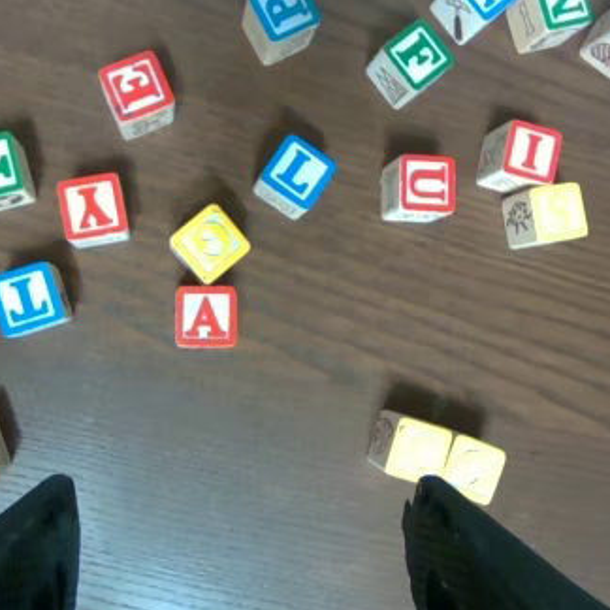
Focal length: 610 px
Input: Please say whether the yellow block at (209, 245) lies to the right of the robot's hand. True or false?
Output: False
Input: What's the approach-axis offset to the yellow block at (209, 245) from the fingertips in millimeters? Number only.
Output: 215
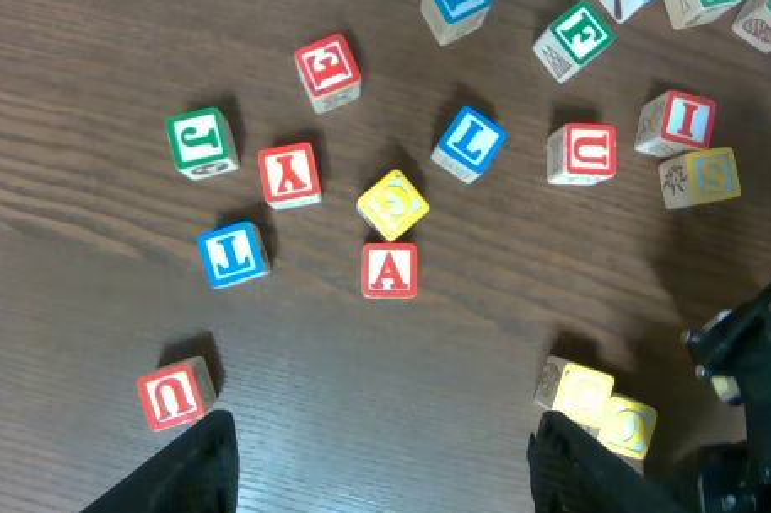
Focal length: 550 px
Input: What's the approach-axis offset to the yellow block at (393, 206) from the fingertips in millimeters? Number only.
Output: 215
